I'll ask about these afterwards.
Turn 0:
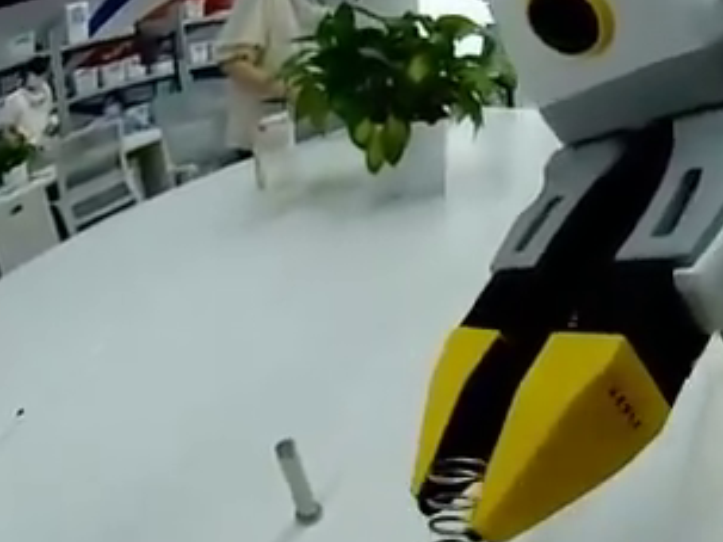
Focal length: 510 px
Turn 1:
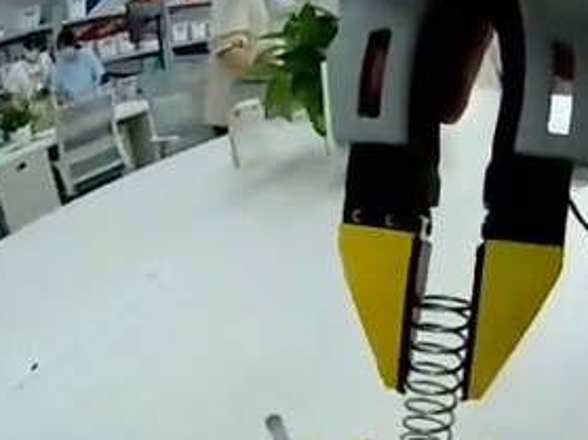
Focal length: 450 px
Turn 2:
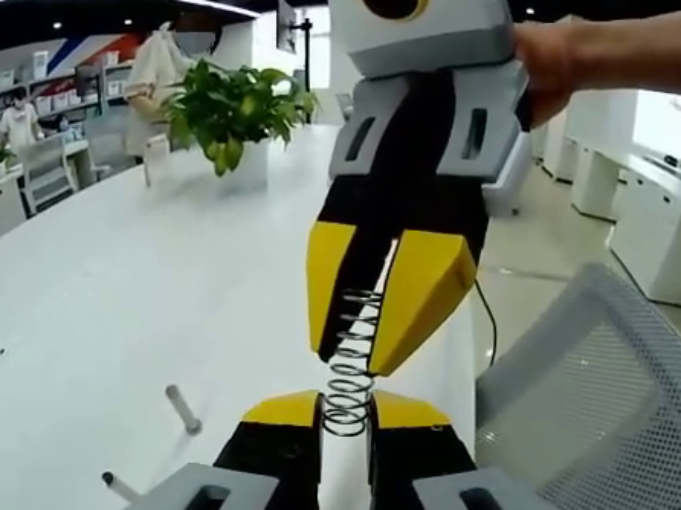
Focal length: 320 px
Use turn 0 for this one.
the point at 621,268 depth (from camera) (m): 0.102
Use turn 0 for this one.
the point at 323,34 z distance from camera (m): 0.784
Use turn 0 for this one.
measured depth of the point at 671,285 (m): 0.090
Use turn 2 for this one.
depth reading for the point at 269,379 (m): 0.296
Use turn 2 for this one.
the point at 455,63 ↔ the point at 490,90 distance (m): 0.023
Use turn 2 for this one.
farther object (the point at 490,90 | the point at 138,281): point at 138,281
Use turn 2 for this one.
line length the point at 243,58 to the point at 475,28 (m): 6.232
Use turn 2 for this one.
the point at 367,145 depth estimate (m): 0.128
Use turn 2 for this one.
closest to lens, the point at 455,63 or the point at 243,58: point at 455,63
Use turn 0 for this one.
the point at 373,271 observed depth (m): 0.581
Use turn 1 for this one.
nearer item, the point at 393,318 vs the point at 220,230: point at 393,318
